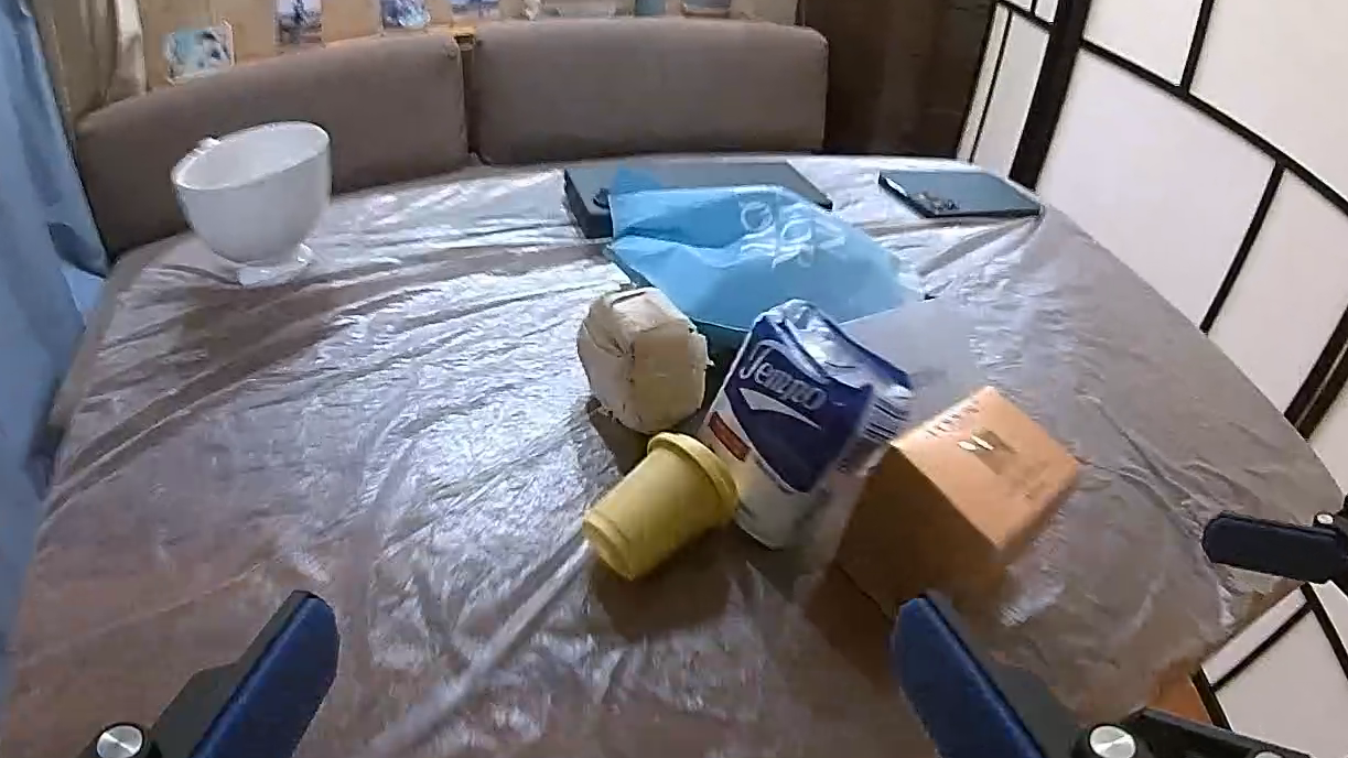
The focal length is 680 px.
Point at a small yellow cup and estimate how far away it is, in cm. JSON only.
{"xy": [681, 491], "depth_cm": 20.6}
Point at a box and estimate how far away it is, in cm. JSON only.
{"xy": [962, 487], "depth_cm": 16.9}
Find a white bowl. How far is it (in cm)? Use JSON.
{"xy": [252, 194], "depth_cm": 28.1}
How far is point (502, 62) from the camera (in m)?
1.389
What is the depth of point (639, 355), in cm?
22.8
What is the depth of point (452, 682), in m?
0.184
